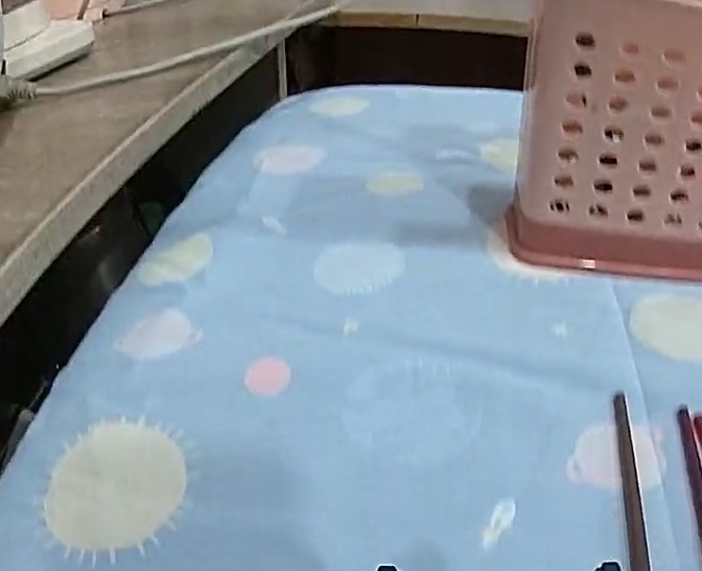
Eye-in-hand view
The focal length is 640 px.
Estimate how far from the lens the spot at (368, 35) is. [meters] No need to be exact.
The spot at (368, 35) has a depth from the camera of 0.69 m.
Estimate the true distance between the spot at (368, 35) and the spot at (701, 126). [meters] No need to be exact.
The direct distance between the spot at (368, 35) and the spot at (701, 126) works out to 0.50 m.
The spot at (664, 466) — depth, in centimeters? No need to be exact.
The range from the camera to the spot at (664, 466) is 21 cm.
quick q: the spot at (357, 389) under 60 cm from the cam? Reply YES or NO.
YES
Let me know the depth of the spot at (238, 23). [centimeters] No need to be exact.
The distance between the lens and the spot at (238, 23) is 51 cm.
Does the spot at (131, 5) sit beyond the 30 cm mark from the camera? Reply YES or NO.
YES
